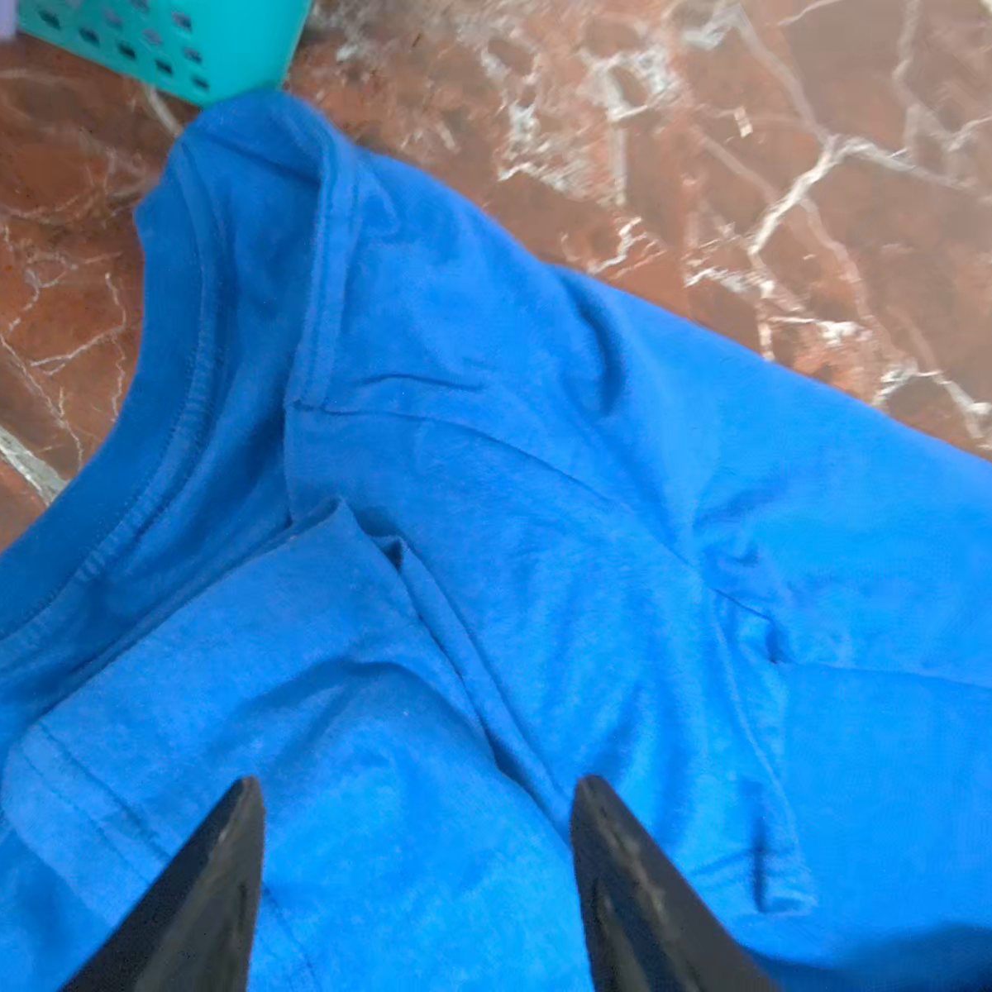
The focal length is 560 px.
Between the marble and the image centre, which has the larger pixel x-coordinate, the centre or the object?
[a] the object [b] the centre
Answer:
a
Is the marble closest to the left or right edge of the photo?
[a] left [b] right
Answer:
b
